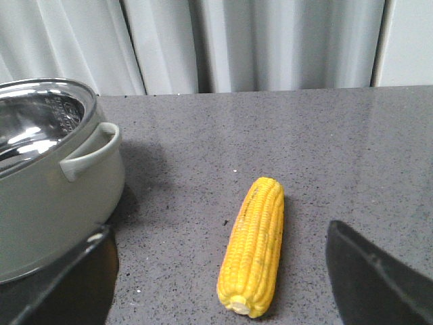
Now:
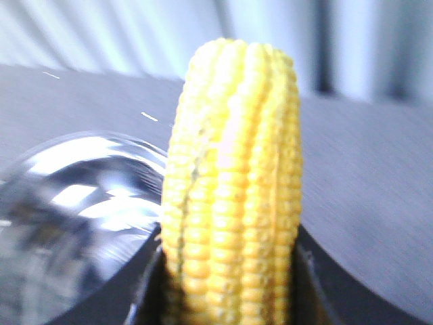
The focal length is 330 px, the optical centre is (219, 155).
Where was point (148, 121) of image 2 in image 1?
hidden
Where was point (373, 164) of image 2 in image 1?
[235, 121]
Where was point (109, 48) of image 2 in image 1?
[32, 73]
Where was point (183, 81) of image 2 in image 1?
[96, 94]
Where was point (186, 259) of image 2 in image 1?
moved
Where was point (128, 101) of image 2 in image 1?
hidden
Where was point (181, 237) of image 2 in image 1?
moved
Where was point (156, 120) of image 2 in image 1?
hidden
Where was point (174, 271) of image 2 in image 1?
moved
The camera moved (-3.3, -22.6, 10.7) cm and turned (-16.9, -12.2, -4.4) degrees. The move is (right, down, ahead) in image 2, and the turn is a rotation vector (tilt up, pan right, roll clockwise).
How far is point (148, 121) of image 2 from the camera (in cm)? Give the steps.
Same point in image 1: hidden, so can't triangulate
Depth by eye: about 53.8 cm
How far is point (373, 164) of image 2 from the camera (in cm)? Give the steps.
Same point in image 1: (235, 121)
Lens distortion: small
Without the rotation = (235, 121) rotated by (16.9, 12.2, 4.4) degrees = (319, 17)
Disparity in y = 17 - 164 = -147 px
Pixels from centre = 17 - 155 = -138 px
Depth = (focal length * move down - pixels from centre * move ahead) / disparity = (330 * (-22.6) - (-138) * 10.7) / (-147) = (-7458 - (-1476.6)) / (-147) = -5981.4 / (-147) = 40.7 cm
